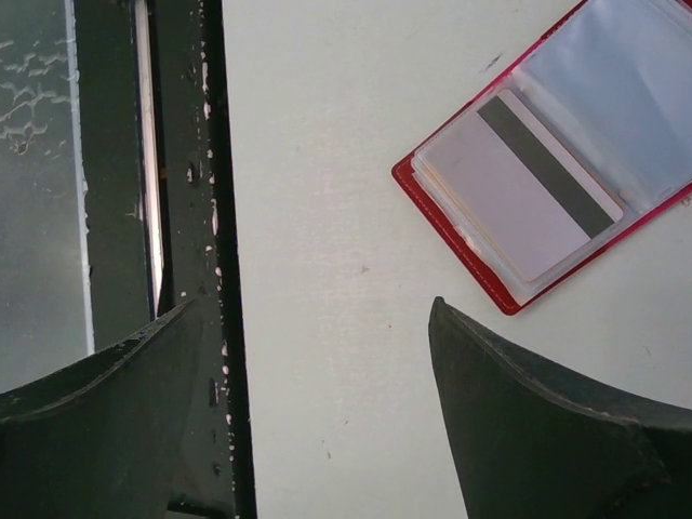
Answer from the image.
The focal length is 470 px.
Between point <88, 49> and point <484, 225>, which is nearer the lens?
Point <484, 225>.
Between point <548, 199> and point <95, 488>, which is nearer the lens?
Point <95, 488>.
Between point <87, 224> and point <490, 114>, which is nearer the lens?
Point <490, 114>.
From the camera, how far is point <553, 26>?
245 mm.
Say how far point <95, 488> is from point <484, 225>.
223 mm.
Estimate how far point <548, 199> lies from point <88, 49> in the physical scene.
346 mm.
